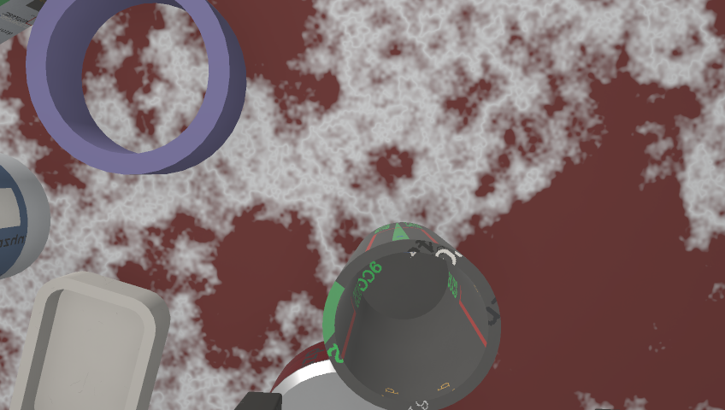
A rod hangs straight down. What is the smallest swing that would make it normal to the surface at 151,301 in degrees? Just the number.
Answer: 90
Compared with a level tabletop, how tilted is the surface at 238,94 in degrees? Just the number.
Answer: 90
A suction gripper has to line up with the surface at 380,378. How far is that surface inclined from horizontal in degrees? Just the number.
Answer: 88
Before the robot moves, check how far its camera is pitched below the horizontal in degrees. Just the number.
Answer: 85
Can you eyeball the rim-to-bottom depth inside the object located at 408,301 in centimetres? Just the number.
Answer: 7.6
